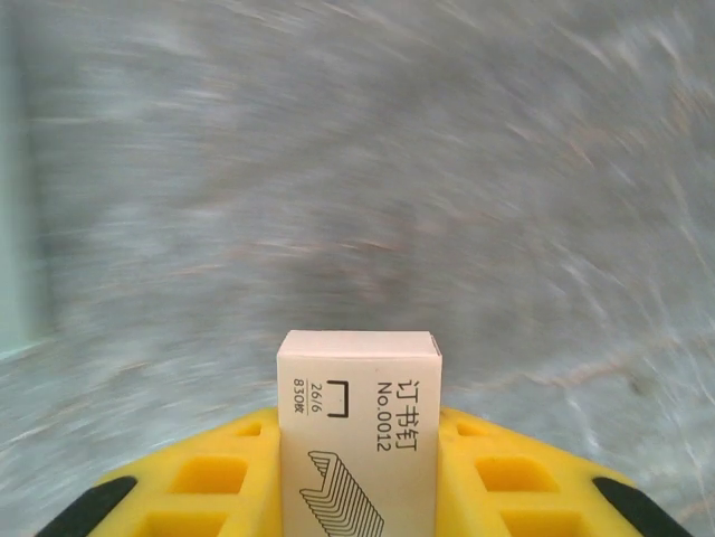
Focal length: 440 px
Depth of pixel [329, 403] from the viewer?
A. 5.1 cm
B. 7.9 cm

B

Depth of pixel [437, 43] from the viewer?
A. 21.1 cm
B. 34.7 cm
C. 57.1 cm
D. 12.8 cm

D

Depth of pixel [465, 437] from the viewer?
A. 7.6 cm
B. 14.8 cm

A

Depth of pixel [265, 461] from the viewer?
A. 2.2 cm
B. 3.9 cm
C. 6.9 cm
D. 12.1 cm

C

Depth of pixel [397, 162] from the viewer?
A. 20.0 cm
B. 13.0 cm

B

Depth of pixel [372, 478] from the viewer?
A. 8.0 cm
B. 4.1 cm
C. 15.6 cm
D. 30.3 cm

A

